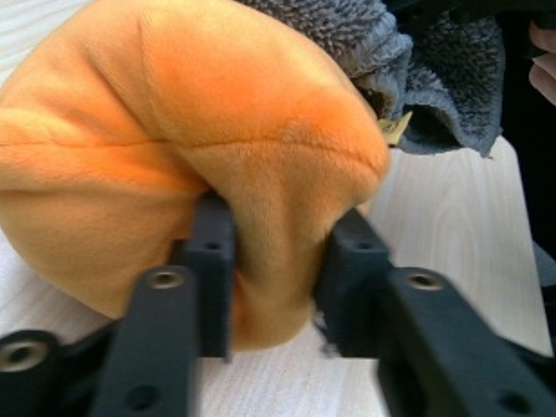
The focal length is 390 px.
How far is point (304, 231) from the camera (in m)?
0.084
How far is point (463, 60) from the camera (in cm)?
14.6
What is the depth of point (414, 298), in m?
0.062
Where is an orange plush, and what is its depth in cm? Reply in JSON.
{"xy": [163, 136], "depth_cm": 8.9}
